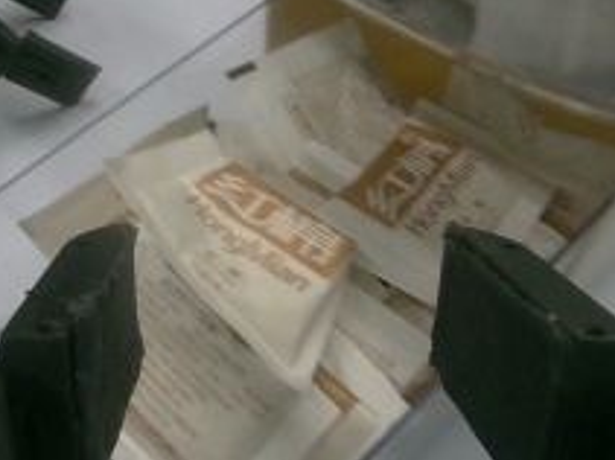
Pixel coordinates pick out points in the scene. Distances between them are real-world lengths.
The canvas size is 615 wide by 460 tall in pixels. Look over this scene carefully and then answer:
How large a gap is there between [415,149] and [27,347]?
0.148 meters

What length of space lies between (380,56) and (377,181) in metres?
0.051

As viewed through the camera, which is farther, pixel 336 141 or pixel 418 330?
pixel 336 141

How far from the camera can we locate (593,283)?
0.799 feet

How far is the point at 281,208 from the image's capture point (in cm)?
16.5

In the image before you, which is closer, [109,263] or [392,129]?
[109,263]

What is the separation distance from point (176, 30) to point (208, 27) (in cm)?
1.8

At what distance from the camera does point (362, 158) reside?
0.194 m

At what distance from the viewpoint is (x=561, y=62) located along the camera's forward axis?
0.442 ft

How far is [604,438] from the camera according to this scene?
0.077 m

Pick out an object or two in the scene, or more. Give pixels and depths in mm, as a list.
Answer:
- sachets [269,243]: 157 mm

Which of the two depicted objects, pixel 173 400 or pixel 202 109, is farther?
pixel 202 109

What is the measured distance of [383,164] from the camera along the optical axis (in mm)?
191

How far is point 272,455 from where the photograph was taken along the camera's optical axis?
143 mm

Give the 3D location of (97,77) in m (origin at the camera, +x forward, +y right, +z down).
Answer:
(0.308, -0.106, -0.077)

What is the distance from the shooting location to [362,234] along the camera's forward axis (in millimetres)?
174

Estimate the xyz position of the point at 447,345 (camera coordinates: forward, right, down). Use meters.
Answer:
(0.100, 0.021, 0.017)

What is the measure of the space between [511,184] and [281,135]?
0.069 m
